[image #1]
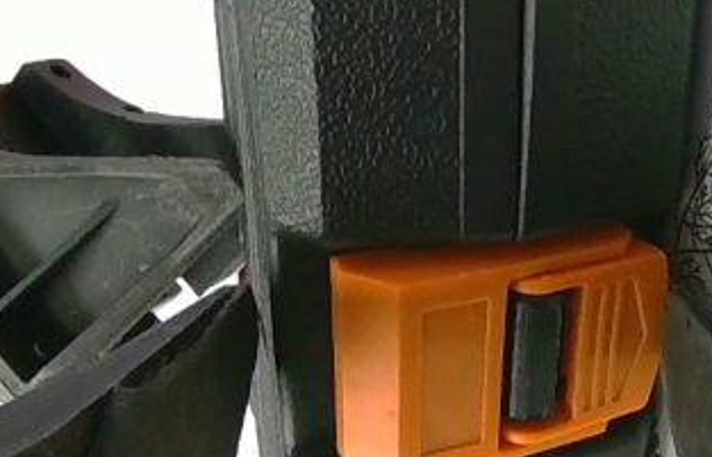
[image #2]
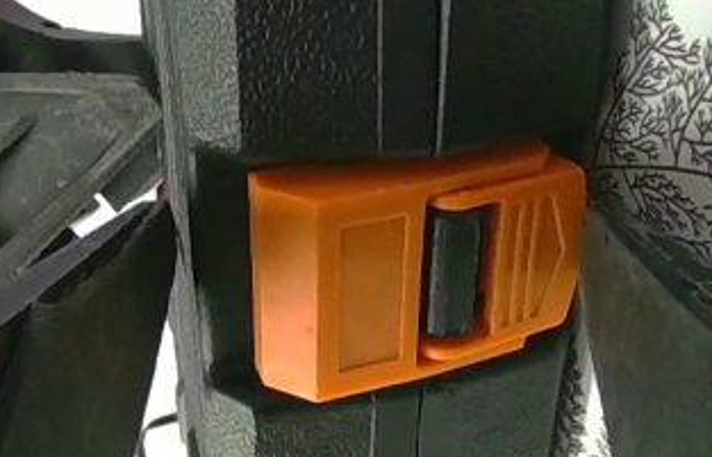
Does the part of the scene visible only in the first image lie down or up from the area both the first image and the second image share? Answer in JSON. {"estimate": "up"}
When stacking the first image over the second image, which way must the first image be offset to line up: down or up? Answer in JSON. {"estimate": "up"}
